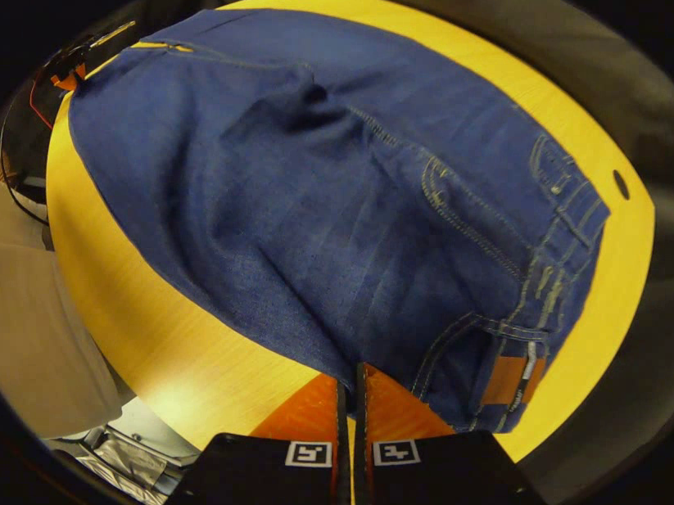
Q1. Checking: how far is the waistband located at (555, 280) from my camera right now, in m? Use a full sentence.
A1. The camera is separated from the waistband located at (555, 280) by 0.138 m.

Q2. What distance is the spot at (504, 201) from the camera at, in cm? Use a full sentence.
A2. The estimated depth of the spot at (504, 201) from the camera is 15.1 cm.

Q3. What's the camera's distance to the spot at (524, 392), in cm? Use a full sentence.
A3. The estimated depth of the spot at (524, 392) from the camera is 12.1 cm.

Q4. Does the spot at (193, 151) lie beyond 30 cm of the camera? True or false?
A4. false

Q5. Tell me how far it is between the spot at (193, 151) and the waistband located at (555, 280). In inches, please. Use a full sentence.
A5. The direct distance between the spot at (193, 151) and the waistband located at (555, 280) works out to 10.9 in.

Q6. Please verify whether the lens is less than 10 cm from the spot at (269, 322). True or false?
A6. false

